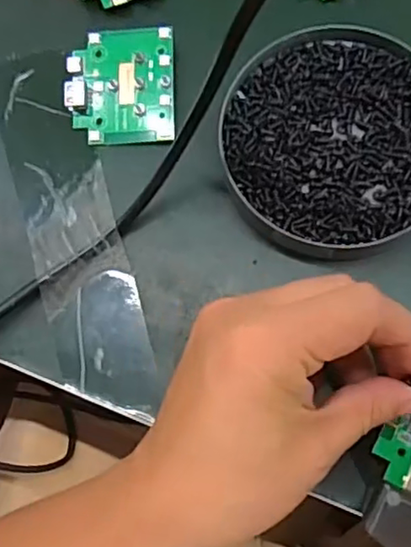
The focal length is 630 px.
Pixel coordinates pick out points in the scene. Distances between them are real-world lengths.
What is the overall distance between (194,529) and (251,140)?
0.179 m

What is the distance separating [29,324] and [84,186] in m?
0.075

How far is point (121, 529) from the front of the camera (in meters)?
0.230

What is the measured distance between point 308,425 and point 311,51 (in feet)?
0.633

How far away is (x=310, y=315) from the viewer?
21.4 centimetres

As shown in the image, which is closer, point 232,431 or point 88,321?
point 232,431

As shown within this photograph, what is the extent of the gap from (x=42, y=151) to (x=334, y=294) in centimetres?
18.4

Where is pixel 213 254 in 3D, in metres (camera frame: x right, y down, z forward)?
(0.004, -0.008, 0.310)

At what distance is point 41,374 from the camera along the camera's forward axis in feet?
0.991

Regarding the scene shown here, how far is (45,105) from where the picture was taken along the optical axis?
1.106ft

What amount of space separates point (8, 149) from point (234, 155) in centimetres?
11.9

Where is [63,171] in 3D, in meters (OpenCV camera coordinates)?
(-0.072, -0.051, 0.327)

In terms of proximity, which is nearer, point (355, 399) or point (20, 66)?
point (355, 399)

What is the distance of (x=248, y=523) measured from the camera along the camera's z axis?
0.220m

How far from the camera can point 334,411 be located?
236mm

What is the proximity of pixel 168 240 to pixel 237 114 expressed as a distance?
0.070 m

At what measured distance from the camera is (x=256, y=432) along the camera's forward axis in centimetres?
21.5

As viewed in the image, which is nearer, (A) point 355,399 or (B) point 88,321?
(A) point 355,399

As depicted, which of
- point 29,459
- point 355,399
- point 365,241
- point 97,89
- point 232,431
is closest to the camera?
point 232,431

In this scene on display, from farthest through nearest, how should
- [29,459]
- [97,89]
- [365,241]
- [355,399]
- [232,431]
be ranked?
[29,459]
[97,89]
[365,241]
[355,399]
[232,431]

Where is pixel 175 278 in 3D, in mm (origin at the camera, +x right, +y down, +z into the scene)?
(-14, 4, 309)

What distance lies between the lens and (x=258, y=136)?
30.4 cm

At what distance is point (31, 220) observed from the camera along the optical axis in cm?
31.9
